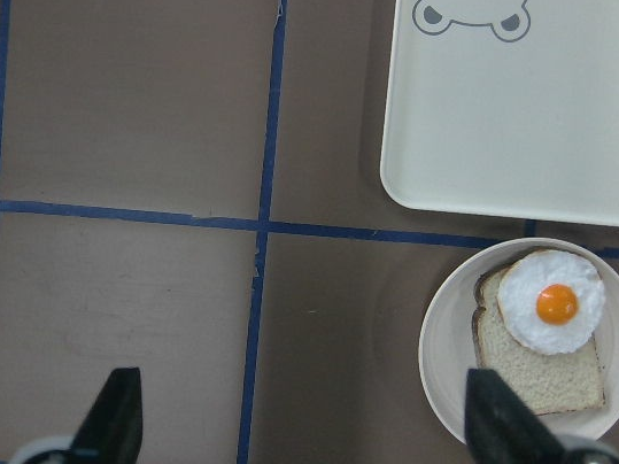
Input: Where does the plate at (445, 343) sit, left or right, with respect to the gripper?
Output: Easy: right.
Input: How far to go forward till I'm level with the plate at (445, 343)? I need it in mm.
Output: Close to 306 mm.
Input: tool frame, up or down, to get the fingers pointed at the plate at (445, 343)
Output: It's down in the gripper's frame.
